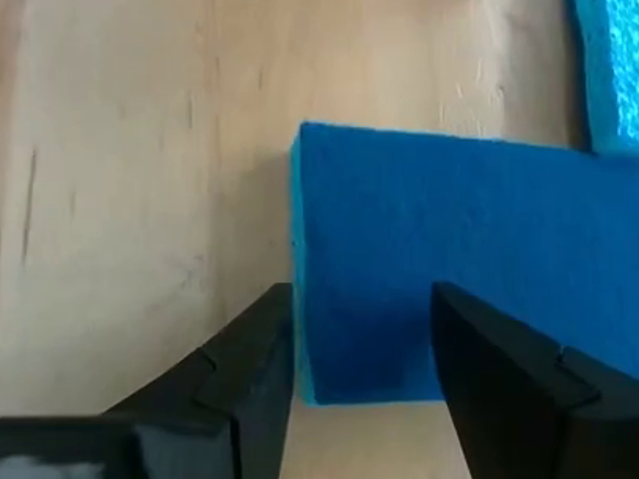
Prompt: Let me know the depth of the spot at pixel (63, 462).
Response: 3.4 centimetres

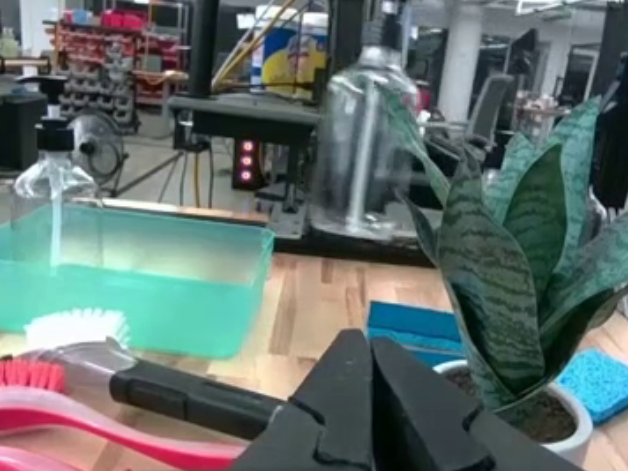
Prompt: Let me know the depth of the spot at pixel (11, 145).
Response: 370.2 centimetres

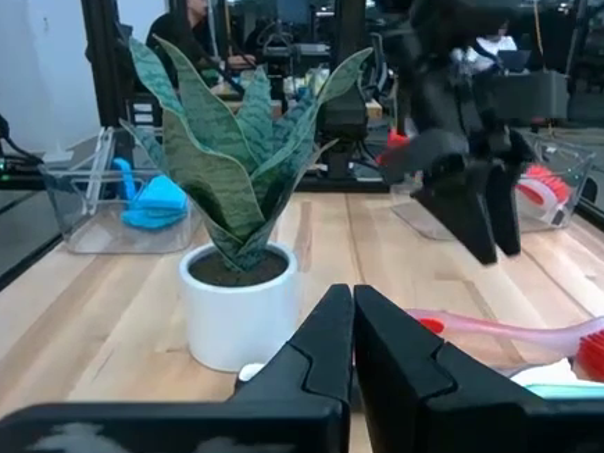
Prompt: Let me know the depth of the spot at pixel (404, 424).
Response: 6.9 centimetres

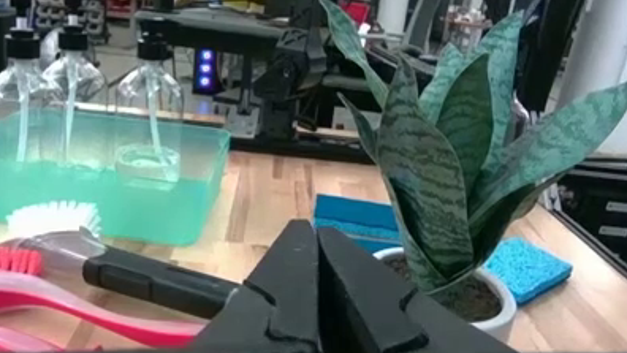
Prompt: Let me know the depth of the spot at pixel (621, 10).
Response: 361.1 centimetres

